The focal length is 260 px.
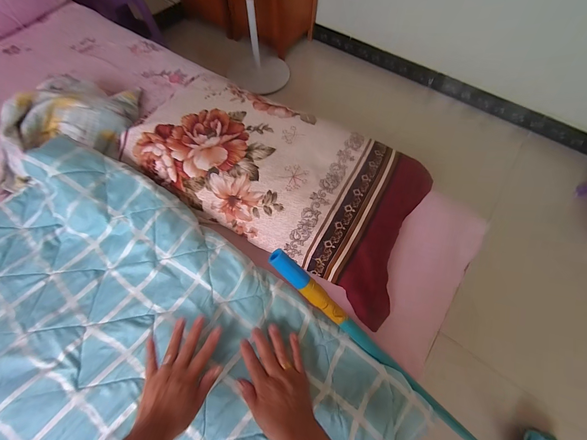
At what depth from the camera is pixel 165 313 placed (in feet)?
1.567

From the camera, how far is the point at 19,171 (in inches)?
22.47

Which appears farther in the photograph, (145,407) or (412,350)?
(412,350)

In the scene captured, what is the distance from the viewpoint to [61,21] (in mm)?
902

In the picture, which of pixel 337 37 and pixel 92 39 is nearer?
pixel 92 39

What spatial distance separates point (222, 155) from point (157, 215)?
0.581ft

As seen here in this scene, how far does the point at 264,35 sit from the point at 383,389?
1651mm

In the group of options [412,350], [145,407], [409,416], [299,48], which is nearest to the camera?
[145,407]

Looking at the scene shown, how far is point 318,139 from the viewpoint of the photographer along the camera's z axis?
56.8 cm

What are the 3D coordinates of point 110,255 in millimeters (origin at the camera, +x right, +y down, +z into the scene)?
(-359, 70, 518)

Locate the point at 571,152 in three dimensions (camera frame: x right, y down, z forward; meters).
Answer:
(1.384, -0.336, 1.318)

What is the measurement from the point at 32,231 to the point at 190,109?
410 mm

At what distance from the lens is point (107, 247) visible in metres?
0.527

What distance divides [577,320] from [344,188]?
57.31 inches

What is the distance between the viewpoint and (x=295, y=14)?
152.3 cm

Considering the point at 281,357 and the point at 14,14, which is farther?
the point at 14,14

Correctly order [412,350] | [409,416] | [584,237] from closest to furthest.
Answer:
[409,416] < [412,350] < [584,237]

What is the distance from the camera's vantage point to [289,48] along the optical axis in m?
1.637

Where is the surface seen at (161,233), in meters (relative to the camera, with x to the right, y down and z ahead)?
(-0.257, 0.026, 0.515)

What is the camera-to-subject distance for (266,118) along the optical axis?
0.597 meters

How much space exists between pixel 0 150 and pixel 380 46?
1.810 m

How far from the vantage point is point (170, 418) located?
0.349 metres

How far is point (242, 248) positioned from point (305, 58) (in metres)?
1.506
